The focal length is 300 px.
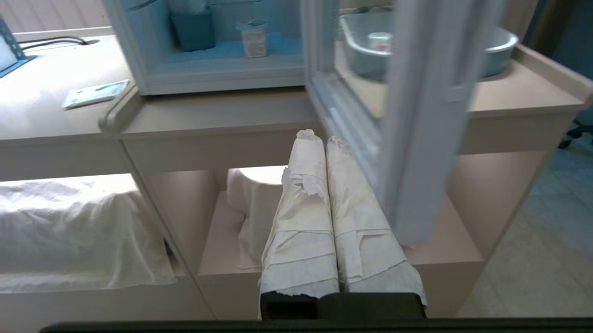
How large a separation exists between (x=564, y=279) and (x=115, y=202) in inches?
65.34

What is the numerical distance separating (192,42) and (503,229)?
88.0 centimetres

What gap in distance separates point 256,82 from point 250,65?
3.5cm

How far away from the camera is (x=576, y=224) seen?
1.387 m

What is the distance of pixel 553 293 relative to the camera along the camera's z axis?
116.9 centimetres

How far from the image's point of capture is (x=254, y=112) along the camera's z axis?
1.846 ft

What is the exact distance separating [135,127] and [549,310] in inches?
58.43

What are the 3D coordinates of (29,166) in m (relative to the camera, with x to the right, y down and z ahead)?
(-0.523, -0.002, 0.587)

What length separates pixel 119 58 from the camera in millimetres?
858

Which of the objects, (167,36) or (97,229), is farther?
(97,229)

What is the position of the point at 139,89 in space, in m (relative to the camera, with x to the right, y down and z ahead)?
(-0.318, -0.157, 0.607)

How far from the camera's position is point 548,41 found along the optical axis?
2.169 meters

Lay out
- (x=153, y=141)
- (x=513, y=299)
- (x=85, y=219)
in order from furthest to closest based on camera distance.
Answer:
(x=513, y=299) > (x=85, y=219) > (x=153, y=141)

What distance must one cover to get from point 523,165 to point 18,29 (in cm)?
161.5

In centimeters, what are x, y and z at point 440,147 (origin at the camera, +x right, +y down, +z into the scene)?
(10.7, -1.5, 22.5)

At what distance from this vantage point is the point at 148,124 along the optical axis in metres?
0.557

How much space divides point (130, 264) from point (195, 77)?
0.595 m

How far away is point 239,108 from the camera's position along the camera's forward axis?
577 millimetres

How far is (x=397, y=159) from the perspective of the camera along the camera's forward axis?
23.5 centimetres

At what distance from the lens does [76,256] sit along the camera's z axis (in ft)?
2.879

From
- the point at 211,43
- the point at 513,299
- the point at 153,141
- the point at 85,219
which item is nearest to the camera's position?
the point at 153,141

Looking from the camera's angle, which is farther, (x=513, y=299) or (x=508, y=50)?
(x=513, y=299)

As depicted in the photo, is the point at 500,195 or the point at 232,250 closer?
the point at 500,195
